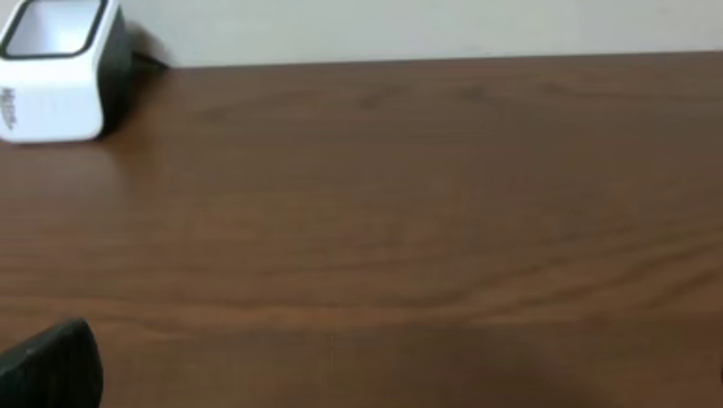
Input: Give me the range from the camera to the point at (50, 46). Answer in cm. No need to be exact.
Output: Around 49 centimetres.
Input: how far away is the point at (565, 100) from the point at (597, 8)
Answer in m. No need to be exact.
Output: Close to 0.13 metres.
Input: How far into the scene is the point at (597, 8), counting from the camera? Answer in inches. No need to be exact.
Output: Close to 23 inches.
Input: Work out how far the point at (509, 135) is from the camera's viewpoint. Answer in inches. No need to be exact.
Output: The camera is 19 inches from the point at (509, 135).
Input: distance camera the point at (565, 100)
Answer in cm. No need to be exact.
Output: The camera is 52 centimetres from the point at (565, 100).
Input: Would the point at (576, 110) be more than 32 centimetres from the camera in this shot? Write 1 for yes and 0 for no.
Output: 1
